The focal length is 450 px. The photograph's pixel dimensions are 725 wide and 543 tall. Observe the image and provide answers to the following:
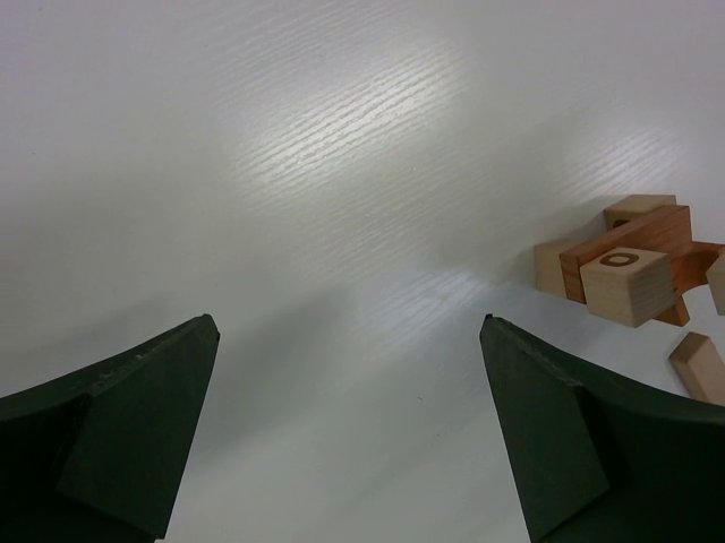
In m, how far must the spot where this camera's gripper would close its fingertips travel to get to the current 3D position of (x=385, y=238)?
0.106

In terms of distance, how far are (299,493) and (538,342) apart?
0.196 meters

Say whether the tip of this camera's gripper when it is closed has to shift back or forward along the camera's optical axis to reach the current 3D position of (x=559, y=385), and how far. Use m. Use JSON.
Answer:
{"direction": "back", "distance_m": 0.058}

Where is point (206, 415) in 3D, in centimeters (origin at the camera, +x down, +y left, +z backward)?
(7.4, 8.3, -22.8)

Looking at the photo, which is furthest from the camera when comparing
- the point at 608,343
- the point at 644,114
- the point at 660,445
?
the point at 608,343

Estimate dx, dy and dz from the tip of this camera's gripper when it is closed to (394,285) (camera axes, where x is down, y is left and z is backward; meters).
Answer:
(-0.011, -0.023, -0.104)

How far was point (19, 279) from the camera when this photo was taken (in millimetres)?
190

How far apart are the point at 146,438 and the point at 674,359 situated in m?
0.382

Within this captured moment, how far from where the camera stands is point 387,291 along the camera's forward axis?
252 millimetres

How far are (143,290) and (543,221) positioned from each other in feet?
0.768

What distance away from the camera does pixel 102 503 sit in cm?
8.6

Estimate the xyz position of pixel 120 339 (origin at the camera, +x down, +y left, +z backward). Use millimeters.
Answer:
(32, 116, -208)

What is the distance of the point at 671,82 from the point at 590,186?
0.096 m

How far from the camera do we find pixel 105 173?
0.194 m

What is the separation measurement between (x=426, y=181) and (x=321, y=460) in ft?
0.562

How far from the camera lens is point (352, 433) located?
260mm

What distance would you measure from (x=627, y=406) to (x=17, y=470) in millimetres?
95

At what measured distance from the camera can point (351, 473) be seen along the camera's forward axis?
0.264m

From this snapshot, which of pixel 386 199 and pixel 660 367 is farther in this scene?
pixel 660 367

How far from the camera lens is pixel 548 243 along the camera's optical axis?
0.283 m

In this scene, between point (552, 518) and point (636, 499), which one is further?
point (552, 518)

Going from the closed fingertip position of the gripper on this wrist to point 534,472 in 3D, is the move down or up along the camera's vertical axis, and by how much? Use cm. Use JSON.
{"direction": "down", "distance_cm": 3.0}

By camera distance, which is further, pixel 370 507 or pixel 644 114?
pixel 644 114

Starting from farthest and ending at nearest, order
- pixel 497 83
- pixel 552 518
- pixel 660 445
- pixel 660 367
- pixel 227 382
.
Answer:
pixel 660 367 > pixel 497 83 > pixel 227 382 > pixel 552 518 > pixel 660 445

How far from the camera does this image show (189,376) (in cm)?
12.9

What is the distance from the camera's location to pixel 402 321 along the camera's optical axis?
0.851ft

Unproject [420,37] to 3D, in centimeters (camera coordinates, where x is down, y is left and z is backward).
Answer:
(-12.4, -2.9, -23.4)
